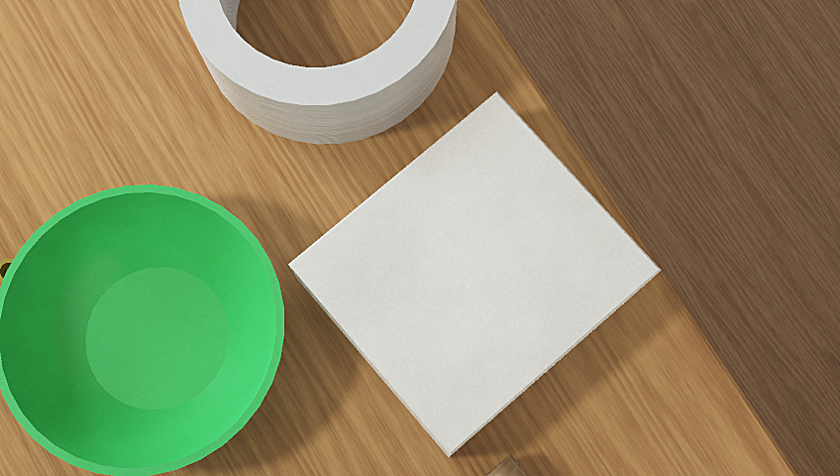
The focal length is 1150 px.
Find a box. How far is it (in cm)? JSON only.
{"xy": [472, 272], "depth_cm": 41.6}
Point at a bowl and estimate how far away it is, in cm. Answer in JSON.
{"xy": [139, 330], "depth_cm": 44.2}
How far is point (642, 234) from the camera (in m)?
1.295
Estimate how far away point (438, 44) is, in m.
0.425
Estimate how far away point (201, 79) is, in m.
0.468
